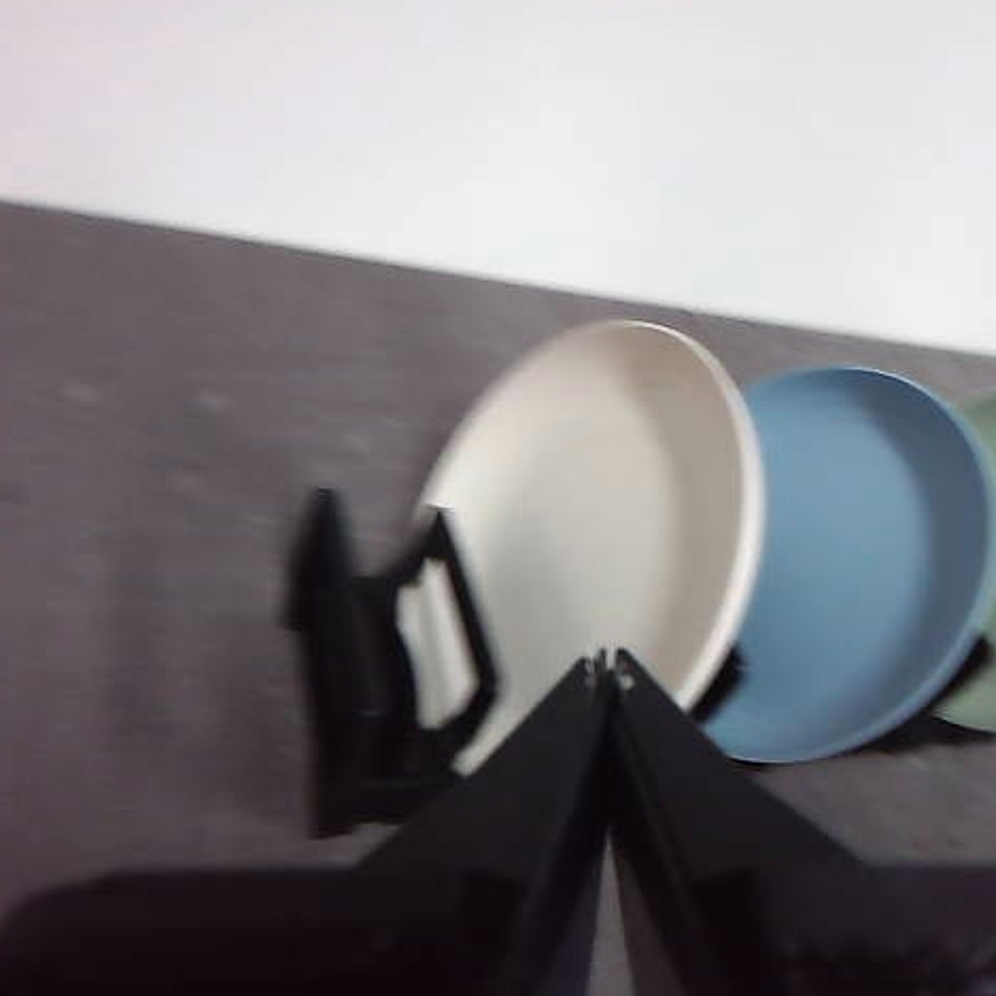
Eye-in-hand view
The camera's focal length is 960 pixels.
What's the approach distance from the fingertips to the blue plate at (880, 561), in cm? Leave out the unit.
30.1
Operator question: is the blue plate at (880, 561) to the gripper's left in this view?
no
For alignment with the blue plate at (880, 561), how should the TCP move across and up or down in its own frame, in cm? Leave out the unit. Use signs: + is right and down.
[13.0, 12.1]
